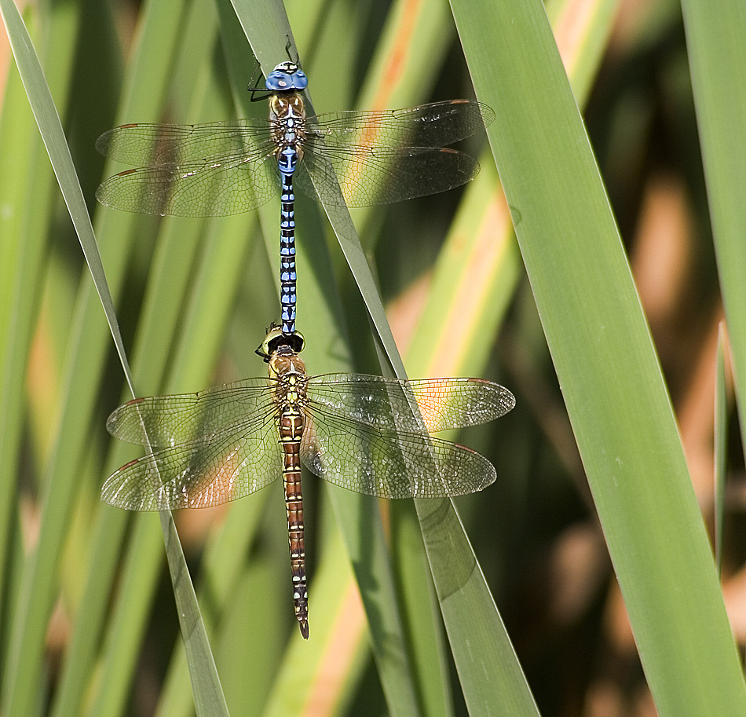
range the mating dragonfly pair near (293,400) to the point at (270,577): 4.2 centimeters
estimated depth of the mating dragonfly pair near (293,400): 20.2 centimeters
the blue dragonfly near (290,155) distance from lens: 19.4 centimeters
the point at (390,56) vs the point at (572,386) closest: The point at (572,386)
sensor-to-point at (270,577) distance: 21.4 centimeters
range the point at (742,199) to the blue dragonfly near (290,155): 8.8 centimeters
depth at the point at (742,199): 15.0 centimeters
the point at (572,386) to the point at (390,56) dist: 7.5 centimeters
